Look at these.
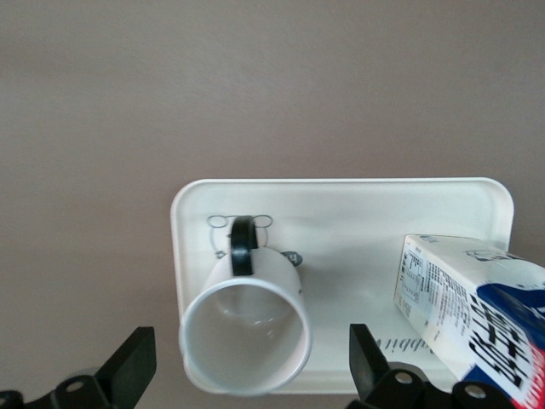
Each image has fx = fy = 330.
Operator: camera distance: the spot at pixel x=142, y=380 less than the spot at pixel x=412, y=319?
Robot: Yes.
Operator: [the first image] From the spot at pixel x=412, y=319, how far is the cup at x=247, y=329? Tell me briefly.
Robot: Approximately 14.9 cm.
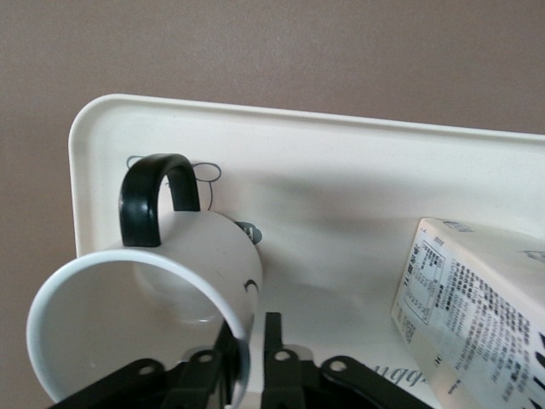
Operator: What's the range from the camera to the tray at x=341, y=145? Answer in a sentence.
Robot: It's about 19.4 cm away.
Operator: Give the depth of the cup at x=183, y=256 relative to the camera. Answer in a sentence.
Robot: It's roughly 13.8 cm from the lens.
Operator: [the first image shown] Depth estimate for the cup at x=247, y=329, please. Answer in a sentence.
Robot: The camera is 31.3 cm from the cup at x=247, y=329.
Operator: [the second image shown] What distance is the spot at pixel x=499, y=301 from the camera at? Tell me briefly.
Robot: 12.5 cm or so.
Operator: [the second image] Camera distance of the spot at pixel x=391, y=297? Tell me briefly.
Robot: Depth: 21.7 cm.
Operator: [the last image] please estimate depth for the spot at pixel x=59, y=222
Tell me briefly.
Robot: About 21.8 cm.
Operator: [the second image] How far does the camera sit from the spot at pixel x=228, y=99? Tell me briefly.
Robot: Roughly 19.3 cm.
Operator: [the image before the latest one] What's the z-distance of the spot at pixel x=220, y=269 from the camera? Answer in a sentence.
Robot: I'd estimate 27.4 cm.
